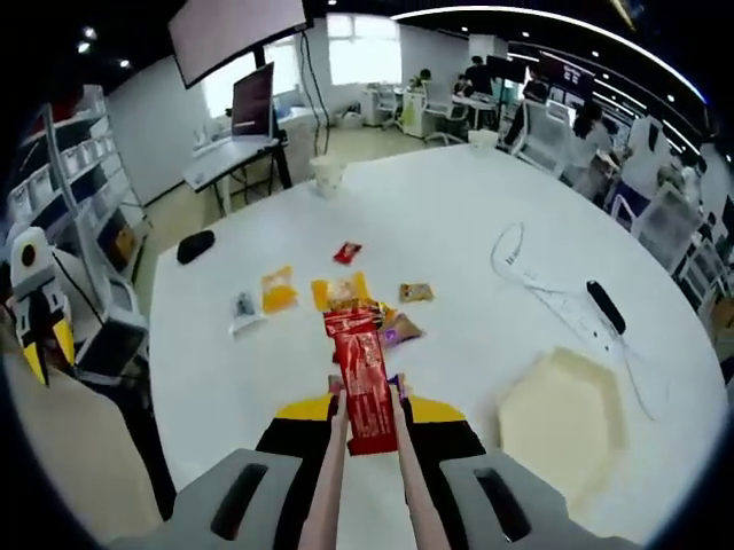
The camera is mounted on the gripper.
The photo places the white table at column 459, row 229 at a depth of 41.8 centimeters.
The camera sees the long red snack packet at column 360, row 372 at a depth of 13.7 centimeters.
The white table at column 459, row 229 lies at a distance from point column 377, row 246 of about 15.7 centimeters.
The Euclidean distance from the long red snack packet at column 360, row 372 to point column 338, row 323 measures 3.5 centimeters.
The camera is separated from the paper cup at column 328, row 174 by 47.6 centimeters.
The depth of point column 410, row 233 is 41.4 centimeters.
Measured from the camera, point column 424, row 347 is 27.3 centimeters away.
Point column 442, row 123 has a depth from the camera of 313.6 centimeters.
